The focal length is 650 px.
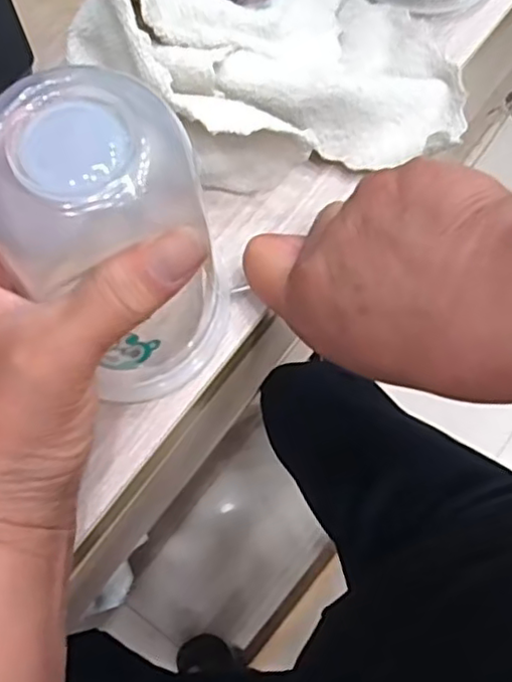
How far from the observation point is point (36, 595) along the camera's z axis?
20.3 centimetres

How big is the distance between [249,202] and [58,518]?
16.0 cm

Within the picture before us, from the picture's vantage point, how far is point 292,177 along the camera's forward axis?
0.300m

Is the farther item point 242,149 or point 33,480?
point 242,149

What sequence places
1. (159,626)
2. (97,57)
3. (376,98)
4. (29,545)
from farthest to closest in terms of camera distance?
(159,626) → (376,98) → (97,57) → (29,545)

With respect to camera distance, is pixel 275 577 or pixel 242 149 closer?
pixel 242 149

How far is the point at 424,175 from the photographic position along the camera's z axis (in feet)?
0.686

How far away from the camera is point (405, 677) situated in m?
0.285

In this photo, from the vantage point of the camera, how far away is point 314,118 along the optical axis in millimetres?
281

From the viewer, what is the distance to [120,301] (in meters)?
0.180

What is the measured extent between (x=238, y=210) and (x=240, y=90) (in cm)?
5.2

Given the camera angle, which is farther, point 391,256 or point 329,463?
point 329,463

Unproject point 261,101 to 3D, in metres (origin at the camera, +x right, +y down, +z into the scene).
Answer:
(0.002, -0.099, 0.271)

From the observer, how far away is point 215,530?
1134 millimetres

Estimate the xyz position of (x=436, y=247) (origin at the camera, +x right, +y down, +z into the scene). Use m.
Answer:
(0.054, -0.028, 0.198)

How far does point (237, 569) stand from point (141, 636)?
19.4 cm

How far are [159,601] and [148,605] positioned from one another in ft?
0.065

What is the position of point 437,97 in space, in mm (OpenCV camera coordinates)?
(82, -111, 303)

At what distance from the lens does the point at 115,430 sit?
264 mm

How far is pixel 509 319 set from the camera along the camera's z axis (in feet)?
0.600

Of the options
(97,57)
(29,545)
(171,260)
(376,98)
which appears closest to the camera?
(171,260)

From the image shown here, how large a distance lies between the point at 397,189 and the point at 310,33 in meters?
0.129

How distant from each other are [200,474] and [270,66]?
93.9cm
